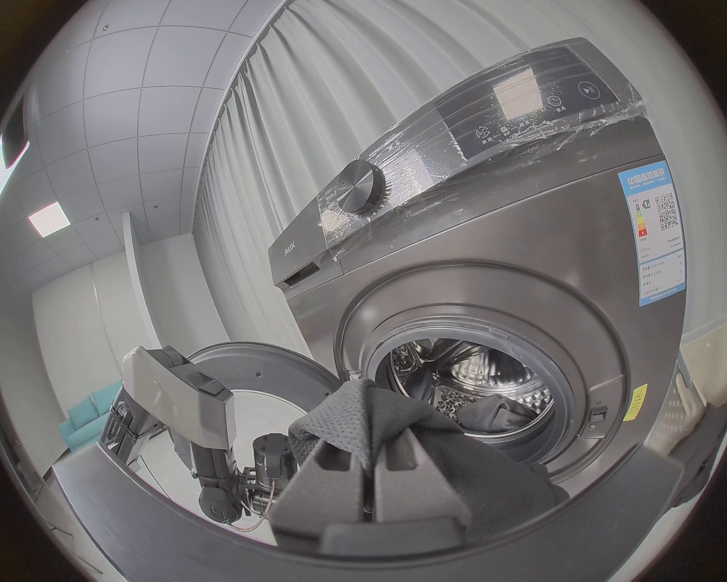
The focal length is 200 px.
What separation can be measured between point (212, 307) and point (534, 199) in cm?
435.5

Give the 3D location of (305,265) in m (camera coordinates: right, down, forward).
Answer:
(-0.093, -0.040, 0.303)

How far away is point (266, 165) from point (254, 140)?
328mm

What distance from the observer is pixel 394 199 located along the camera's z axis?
181 millimetres

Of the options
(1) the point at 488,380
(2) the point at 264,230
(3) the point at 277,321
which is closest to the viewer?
(1) the point at 488,380

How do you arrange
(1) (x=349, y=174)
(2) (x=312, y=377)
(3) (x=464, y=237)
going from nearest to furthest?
1. (3) (x=464, y=237)
2. (1) (x=349, y=174)
3. (2) (x=312, y=377)

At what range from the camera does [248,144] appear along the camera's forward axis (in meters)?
1.166

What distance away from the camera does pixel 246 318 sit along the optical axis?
2.100 metres

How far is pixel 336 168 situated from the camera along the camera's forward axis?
81.9 centimetres

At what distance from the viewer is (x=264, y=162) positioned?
1068 mm

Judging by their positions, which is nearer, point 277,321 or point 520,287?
point 520,287

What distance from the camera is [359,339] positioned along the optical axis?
1.034 ft

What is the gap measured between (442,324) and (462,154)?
0.559 ft

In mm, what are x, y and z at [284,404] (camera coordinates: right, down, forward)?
(-145, 206, 314)

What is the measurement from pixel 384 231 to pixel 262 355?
28.8 cm

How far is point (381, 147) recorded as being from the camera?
0.181 meters

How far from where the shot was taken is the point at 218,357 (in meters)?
0.291

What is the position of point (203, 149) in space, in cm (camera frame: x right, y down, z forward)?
(-206.9, -182.3, 174.6)

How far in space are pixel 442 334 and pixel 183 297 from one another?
4403mm

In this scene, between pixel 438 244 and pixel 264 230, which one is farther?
pixel 264 230

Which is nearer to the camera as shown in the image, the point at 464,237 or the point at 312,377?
the point at 464,237

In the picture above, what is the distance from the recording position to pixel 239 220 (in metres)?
1.548

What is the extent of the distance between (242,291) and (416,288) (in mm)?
2208
